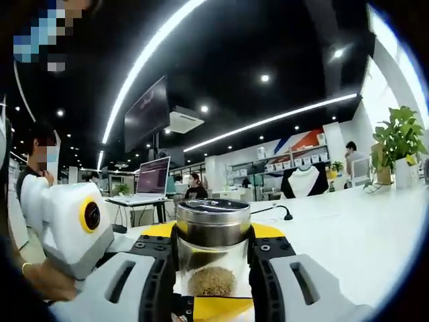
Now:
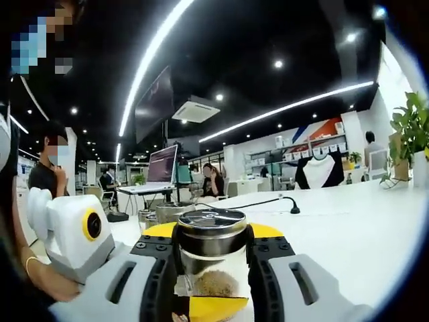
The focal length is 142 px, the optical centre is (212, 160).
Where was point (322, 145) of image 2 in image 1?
[303, 156]
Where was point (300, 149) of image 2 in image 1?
[282, 160]
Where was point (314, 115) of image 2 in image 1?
[296, 127]
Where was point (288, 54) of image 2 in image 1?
[274, 68]
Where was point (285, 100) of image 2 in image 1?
[269, 112]
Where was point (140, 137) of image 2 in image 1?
[129, 146]
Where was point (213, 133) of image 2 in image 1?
[196, 144]
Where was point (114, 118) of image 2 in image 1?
[99, 124]
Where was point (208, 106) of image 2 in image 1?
[193, 117]
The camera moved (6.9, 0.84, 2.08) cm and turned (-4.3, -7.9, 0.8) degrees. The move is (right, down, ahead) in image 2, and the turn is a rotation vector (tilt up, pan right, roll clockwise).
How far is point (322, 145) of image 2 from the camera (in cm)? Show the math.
Match in image 1: (303, 156)
Lens distortion: too large to triangulate
Estimated depth: about 367.9 cm
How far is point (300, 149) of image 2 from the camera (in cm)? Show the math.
Match in image 1: (282, 160)
Lens distortion: too large to triangulate
Estimated depth: about 437.2 cm
